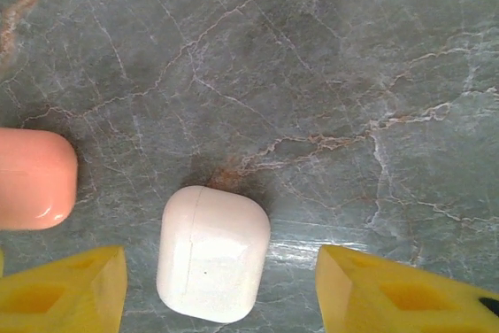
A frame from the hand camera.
**Is 4 inches more than the distance from the fingertips to the white case seen at (214, 231)?
A. No
B. Yes**
B

